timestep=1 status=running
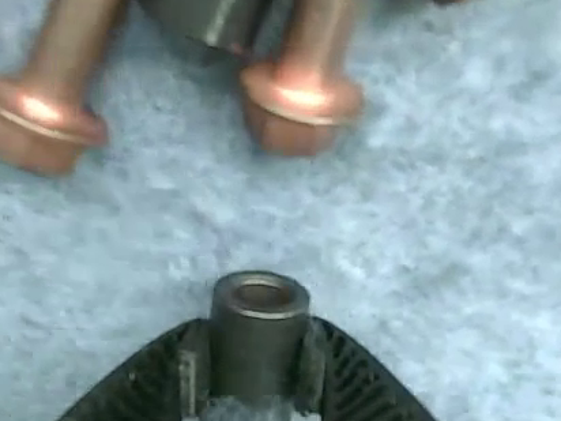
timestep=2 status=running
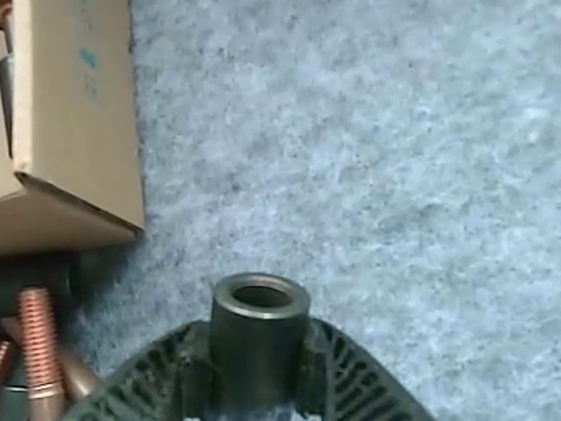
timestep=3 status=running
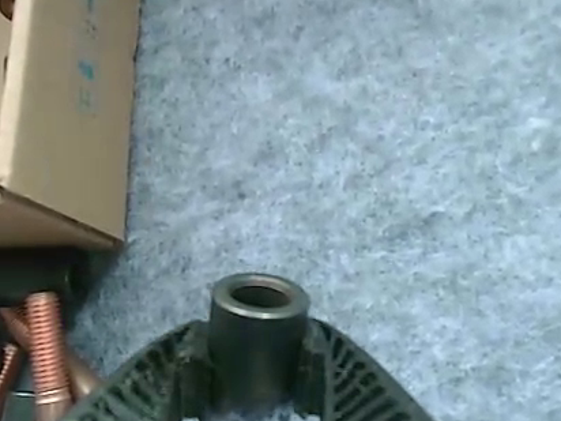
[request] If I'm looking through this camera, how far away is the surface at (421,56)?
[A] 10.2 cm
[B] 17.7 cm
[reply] B
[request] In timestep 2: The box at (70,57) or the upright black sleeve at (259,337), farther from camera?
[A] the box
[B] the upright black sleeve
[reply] A
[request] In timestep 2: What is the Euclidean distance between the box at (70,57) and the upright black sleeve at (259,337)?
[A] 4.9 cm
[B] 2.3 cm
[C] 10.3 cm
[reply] C
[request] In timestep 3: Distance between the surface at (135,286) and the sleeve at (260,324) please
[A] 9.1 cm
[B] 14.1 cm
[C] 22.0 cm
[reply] A
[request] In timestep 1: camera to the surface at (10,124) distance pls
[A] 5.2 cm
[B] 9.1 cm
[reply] B
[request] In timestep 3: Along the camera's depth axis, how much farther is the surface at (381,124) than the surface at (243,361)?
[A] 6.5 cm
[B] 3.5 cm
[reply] A
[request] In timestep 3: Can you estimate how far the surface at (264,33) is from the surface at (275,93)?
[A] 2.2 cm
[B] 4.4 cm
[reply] A
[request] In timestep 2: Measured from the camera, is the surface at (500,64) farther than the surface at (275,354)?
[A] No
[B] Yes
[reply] B
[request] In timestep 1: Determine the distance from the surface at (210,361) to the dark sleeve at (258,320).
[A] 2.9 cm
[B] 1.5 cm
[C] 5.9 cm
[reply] B
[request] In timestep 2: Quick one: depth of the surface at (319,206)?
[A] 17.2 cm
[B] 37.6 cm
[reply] A
